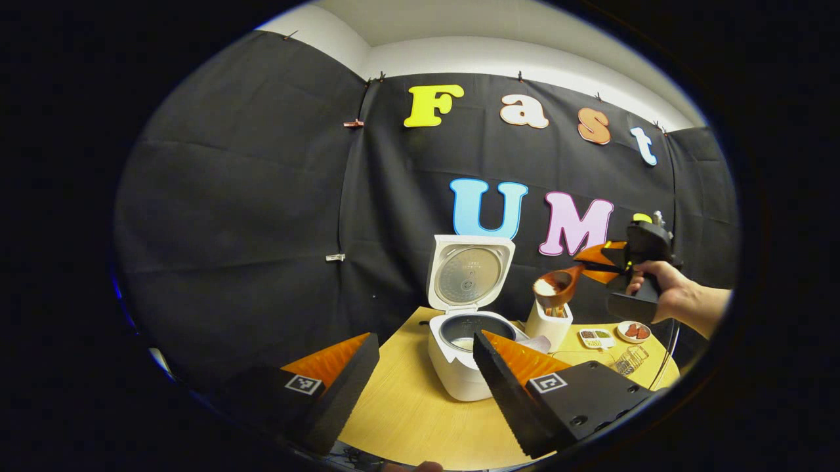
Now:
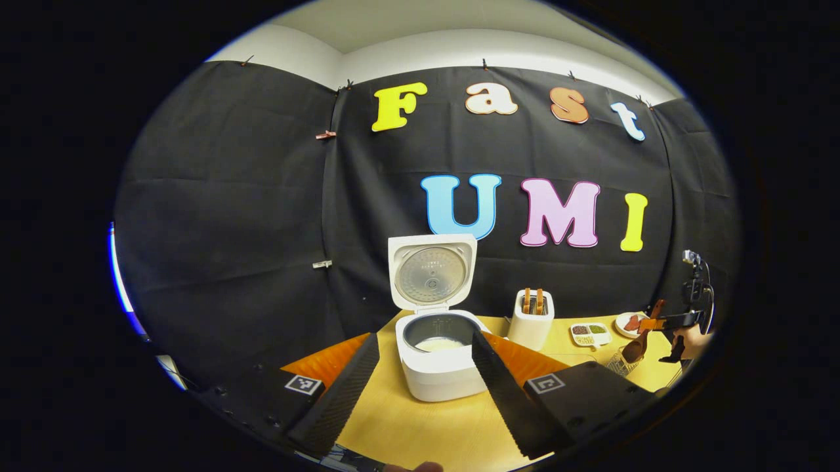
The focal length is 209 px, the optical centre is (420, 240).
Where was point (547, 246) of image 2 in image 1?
[562, 256]
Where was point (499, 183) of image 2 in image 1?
[525, 193]
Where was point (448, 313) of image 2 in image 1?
[480, 314]
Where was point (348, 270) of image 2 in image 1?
[361, 265]
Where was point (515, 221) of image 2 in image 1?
[535, 230]
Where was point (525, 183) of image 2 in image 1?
[549, 196]
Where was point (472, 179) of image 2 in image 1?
[501, 186]
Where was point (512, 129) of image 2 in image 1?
[541, 143]
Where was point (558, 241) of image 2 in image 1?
[572, 252]
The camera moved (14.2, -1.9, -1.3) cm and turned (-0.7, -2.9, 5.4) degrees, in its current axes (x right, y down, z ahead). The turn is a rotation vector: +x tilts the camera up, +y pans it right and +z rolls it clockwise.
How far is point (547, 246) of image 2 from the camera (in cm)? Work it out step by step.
Match in image 1: (562, 256)
Lens distortion: too large to triangulate
Depth by eye ≈ 72.4 cm
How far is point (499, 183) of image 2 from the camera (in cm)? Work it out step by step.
Match in image 1: (525, 193)
Lens distortion: too large to triangulate
Depth by eye ≈ 77.6 cm
